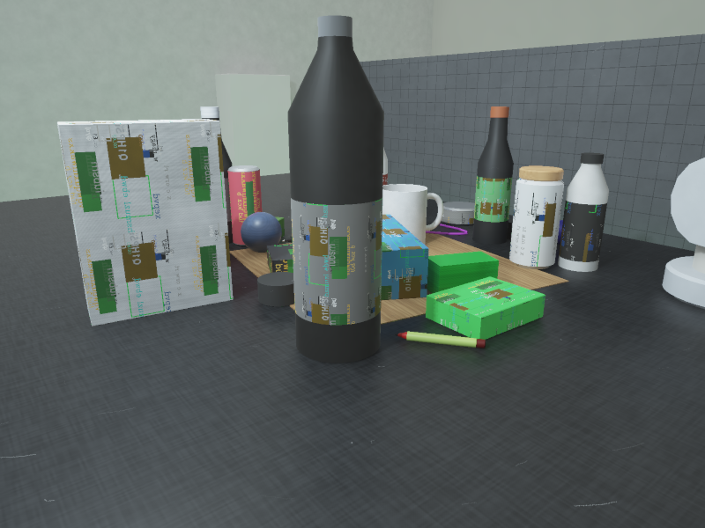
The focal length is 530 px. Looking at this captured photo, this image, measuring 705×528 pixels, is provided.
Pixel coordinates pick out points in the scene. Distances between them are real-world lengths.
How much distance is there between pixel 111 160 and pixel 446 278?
411 mm

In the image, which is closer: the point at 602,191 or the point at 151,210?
the point at 151,210

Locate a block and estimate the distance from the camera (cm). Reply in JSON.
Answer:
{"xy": [459, 269], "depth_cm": 67.0}

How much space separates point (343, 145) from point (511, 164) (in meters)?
0.53

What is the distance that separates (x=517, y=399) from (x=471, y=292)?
18.3 centimetres

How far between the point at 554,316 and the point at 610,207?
0.55 meters

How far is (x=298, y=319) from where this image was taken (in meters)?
0.52

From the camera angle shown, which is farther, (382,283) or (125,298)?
(382,283)

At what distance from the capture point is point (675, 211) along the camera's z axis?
677 mm

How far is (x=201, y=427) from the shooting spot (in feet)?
1.35

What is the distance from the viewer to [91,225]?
566mm

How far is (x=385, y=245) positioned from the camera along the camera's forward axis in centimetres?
66.4

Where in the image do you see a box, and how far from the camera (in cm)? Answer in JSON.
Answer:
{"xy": [485, 307], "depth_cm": 56.8}

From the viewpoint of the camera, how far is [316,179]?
459 mm

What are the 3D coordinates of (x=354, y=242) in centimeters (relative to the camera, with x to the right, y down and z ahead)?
(0.2, -2.0, 47.6)

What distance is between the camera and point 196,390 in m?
0.47

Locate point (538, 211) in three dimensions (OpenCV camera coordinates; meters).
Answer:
(0.267, -0.075, 0.754)

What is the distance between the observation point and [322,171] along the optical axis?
0.46 metres

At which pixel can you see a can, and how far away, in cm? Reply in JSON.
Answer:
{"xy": [458, 213], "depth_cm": 104.5}

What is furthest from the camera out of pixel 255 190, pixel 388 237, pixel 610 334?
pixel 255 190
